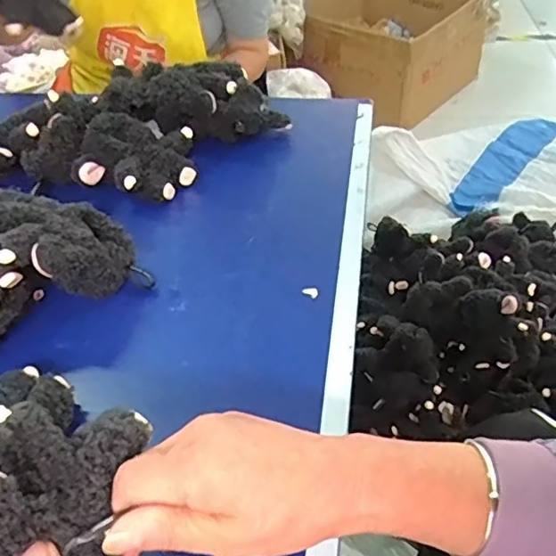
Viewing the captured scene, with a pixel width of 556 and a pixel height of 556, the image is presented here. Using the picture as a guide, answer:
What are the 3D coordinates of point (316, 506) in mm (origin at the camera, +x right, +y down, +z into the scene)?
(19, 113, 280)

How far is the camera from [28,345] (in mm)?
477

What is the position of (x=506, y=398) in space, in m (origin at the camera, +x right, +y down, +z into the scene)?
(0.353, 0.186, 0.874)

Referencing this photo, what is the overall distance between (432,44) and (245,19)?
745 millimetres

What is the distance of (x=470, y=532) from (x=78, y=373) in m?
0.311

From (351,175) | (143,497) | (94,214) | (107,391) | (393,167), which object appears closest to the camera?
(143,497)

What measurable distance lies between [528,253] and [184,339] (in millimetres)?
828

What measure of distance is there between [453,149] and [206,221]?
3.423 ft

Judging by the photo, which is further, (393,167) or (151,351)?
(393,167)

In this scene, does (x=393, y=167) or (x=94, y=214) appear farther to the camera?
(x=393, y=167)

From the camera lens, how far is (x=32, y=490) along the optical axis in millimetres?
275

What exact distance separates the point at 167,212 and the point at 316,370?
26.6 centimetres

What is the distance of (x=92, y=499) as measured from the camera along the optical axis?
0.283 meters

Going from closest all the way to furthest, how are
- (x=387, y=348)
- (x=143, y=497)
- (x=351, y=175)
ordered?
(x=143, y=497), (x=351, y=175), (x=387, y=348)

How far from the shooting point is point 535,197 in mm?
1339

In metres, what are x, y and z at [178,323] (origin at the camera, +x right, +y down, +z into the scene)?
(-0.086, 0.040, 0.488)

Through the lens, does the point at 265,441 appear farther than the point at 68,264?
No

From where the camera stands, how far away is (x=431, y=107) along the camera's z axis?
5.556 feet

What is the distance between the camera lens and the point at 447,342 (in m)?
0.962

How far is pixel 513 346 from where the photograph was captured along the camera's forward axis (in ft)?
2.938

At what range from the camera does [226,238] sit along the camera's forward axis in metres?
0.572

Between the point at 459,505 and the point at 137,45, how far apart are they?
896 mm

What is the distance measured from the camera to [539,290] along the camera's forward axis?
3.332 feet
